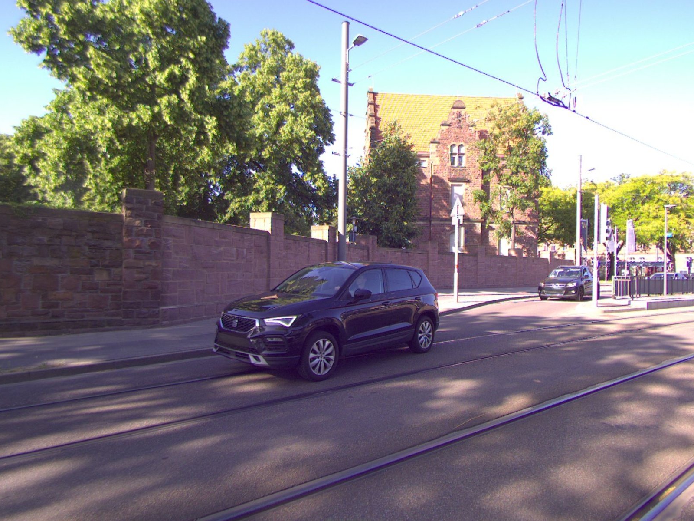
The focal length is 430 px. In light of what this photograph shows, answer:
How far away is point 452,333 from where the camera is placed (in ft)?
31.3

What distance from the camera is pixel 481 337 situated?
9066 mm

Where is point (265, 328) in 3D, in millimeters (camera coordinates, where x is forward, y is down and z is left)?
(6138, 941, 1175)

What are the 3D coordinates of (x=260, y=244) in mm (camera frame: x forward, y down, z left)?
(12538, -440, 2537)

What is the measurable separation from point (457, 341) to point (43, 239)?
8.16m

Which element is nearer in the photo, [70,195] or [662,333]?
[662,333]

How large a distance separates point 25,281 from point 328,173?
2865 centimetres

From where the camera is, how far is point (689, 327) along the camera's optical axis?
10877mm

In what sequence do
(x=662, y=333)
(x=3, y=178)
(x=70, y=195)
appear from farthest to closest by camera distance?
(x=3, y=178)
(x=70, y=195)
(x=662, y=333)

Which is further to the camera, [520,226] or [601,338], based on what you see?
[520,226]

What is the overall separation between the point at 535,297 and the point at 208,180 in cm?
2968

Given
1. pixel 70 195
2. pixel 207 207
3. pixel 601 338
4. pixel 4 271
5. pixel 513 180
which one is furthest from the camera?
pixel 513 180

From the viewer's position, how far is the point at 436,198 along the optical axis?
4335 cm

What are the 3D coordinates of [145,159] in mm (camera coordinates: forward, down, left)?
(17501, -3963, 8237)

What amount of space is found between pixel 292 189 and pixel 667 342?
2791cm

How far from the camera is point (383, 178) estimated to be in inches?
994

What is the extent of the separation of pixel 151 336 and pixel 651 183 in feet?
193

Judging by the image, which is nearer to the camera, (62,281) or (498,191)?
(62,281)

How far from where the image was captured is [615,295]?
17.7 meters

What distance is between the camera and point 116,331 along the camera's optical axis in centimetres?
825

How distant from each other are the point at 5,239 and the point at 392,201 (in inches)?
817

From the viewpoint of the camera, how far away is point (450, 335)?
936 cm

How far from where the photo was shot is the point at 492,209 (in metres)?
39.8
